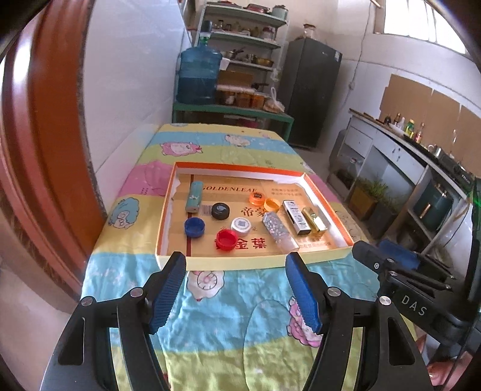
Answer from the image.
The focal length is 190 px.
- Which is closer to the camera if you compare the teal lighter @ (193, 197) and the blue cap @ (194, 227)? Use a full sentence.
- Of the teal lighter @ (193, 197) and the blue cap @ (194, 227), nearest the camera position is the blue cap.
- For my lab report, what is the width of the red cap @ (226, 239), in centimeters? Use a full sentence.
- The red cap @ (226, 239) has a width of 3.2 cm.
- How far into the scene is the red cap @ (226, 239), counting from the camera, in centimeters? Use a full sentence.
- The camera is separated from the red cap @ (226, 239) by 26.7 cm.
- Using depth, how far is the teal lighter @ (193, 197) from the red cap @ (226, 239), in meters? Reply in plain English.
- Straight-line distance, the teal lighter @ (193, 197) to the red cap @ (226, 239): 0.096 m.
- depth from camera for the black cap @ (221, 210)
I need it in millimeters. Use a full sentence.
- The black cap @ (221, 210) sits 296 mm from the camera.
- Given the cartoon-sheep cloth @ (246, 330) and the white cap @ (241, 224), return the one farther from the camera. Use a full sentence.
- Between the white cap @ (241, 224) and the cartoon-sheep cloth @ (246, 330), the one that lies farther from the camera is the white cap.
